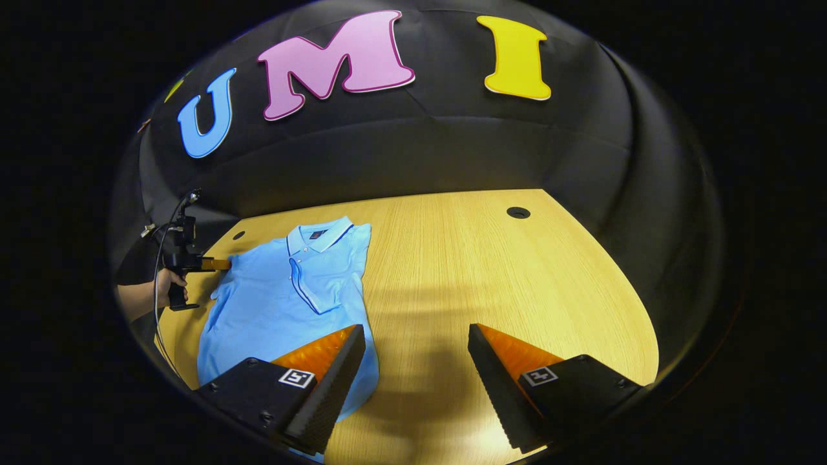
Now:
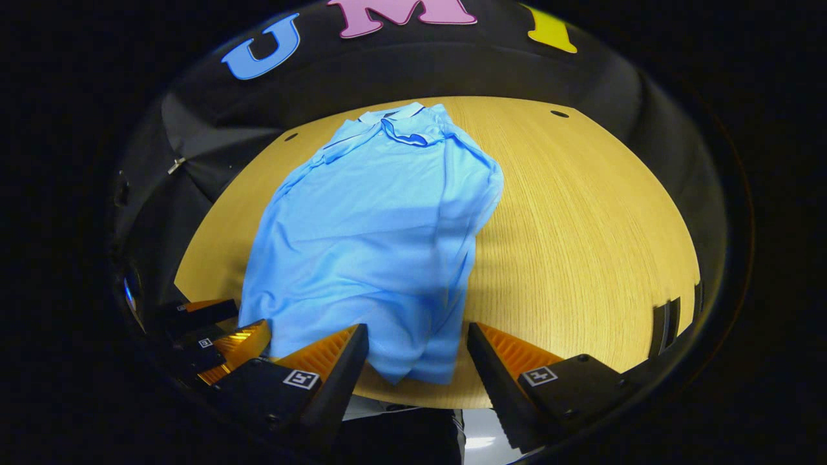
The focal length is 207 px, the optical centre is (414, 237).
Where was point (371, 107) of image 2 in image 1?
[314, 211]
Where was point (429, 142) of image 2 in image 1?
[320, 309]
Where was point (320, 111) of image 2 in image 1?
[267, 206]
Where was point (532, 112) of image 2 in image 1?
[481, 214]
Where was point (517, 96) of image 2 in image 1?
[472, 188]
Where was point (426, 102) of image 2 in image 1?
[362, 209]
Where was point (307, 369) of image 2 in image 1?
on the gripper
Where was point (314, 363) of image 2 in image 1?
on the gripper
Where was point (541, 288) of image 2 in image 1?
out of view
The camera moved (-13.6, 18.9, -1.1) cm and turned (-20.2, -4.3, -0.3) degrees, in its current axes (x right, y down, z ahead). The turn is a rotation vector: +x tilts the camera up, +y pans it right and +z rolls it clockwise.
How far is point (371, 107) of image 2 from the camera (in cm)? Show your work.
In image 1: (314, 211)
Lens distortion: too large to triangulate
Estimated depth ~ 55.4 cm
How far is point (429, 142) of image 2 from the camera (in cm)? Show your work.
In image 1: (320, 309)
Lens distortion: too large to triangulate
Estimated depth ~ 29.8 cm
